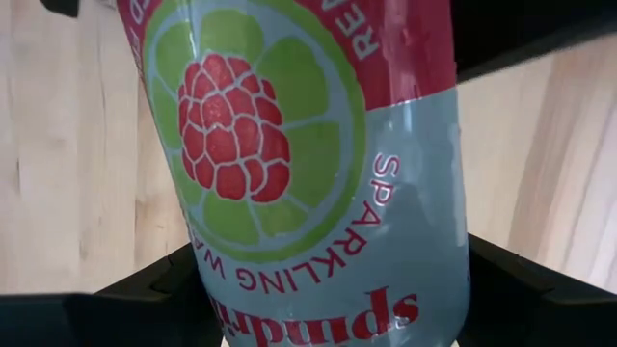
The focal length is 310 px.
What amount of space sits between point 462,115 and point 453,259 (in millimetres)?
197

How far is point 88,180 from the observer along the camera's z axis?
0.800 feet

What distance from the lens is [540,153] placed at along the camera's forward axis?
23.5 cm

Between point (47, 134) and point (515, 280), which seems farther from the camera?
point (47, 134)

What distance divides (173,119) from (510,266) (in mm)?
78

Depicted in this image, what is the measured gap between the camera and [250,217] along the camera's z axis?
59 millimetres

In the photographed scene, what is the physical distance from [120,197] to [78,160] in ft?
0.137

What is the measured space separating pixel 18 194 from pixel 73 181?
4.7cm

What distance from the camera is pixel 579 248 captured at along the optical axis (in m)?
0.249

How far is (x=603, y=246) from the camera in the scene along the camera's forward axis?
0.249m

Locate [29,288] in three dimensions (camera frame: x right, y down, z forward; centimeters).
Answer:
(-23.5, 9.7, 26.2)

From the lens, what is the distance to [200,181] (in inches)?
2.45

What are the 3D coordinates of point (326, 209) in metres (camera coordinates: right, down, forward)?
(0.004, 0.006, 0.055)

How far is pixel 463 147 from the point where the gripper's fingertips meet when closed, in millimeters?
171

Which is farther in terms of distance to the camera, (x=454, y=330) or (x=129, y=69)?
(x=129, y=69)

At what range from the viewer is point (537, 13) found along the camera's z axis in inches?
2.73

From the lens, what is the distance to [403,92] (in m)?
0.054

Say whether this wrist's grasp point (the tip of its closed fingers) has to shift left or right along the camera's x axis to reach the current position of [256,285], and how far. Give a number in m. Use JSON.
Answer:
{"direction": "left", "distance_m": 0.020}

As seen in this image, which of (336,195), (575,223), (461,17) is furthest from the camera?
(575,223)

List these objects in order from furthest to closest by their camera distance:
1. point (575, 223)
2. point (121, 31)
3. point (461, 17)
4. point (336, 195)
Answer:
point (575, 223) → point (121, 31) → point (461, 17) → point (336, 195)

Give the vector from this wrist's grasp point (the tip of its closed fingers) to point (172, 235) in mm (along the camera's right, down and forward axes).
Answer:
(-119, 31, 142)

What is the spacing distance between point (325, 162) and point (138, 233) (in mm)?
247

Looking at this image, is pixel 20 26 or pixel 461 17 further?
pixel 20 26

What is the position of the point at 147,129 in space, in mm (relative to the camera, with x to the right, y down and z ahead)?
(-121, -34, 236)

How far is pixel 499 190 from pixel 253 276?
0.242 m

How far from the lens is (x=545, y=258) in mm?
251

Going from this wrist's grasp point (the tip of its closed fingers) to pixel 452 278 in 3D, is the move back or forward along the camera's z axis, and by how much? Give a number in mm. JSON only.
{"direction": "back", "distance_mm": 44}
